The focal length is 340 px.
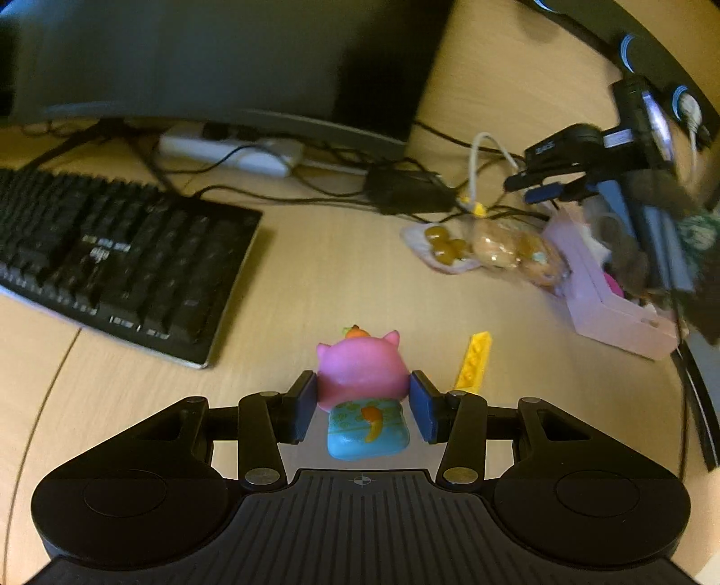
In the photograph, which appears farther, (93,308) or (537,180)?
(537,180)

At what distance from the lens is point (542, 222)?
1.555 ft

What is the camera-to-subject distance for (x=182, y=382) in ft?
0.614

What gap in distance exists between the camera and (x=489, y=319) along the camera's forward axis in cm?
30.3

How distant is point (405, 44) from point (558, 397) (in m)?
0.328

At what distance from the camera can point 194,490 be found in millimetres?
52

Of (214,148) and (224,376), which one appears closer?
(224,376)

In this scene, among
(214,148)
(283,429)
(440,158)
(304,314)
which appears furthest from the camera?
(440,158)

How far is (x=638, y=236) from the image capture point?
193 millimetres

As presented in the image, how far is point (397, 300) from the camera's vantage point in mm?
287

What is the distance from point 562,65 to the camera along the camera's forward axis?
0.295 metres

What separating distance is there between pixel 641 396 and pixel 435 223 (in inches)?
13.43

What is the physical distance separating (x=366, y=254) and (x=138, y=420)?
0.238 metres

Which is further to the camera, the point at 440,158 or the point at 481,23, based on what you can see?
the point at 440,158

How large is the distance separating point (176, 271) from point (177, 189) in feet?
0.552

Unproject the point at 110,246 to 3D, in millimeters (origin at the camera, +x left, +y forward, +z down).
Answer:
(186, 197, -37)

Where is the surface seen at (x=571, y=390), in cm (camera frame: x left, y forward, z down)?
(-20.1, 27.0, 9.0)

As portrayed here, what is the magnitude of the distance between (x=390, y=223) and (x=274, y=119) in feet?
0.555

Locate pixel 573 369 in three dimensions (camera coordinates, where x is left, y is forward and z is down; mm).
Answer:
(-216, 290, 74)

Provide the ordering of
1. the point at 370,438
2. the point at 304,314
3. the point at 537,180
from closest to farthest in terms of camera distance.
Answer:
the point at 370,438 < the point at 304,314 < the point at 537,180

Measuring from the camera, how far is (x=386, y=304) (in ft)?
0.920

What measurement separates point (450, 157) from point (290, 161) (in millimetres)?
208

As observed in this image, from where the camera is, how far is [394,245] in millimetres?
339
